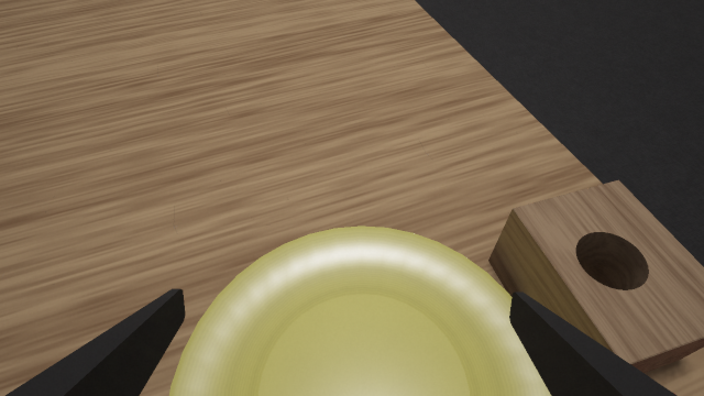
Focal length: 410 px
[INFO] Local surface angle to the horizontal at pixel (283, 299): 21 degrees
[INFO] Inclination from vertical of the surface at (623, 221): 90 degrees
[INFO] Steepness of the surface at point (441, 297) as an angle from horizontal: 20 degrees
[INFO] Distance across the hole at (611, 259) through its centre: 0.034 m
